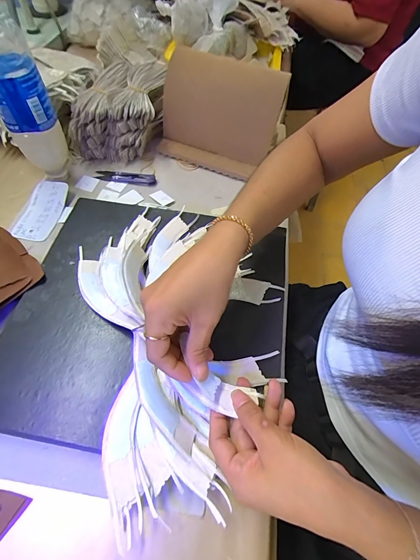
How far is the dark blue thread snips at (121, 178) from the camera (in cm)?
48.7
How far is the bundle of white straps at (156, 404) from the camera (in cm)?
32.3
